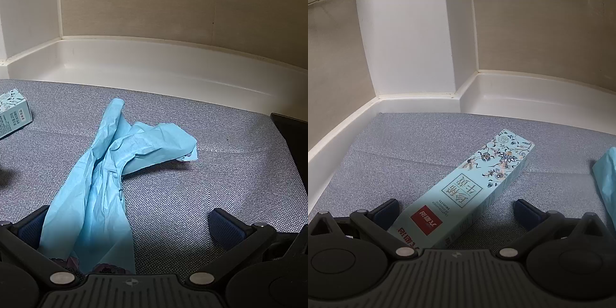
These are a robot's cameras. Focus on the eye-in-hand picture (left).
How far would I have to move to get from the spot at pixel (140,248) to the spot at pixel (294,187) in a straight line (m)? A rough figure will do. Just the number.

0.12

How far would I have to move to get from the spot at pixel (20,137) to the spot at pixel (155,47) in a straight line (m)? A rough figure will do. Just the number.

0.26

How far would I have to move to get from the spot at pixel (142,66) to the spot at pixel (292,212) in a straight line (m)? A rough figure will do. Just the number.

0.33

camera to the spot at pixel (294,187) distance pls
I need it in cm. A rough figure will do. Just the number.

16

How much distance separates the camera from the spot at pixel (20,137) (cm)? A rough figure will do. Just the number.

20

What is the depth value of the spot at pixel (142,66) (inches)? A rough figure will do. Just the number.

15

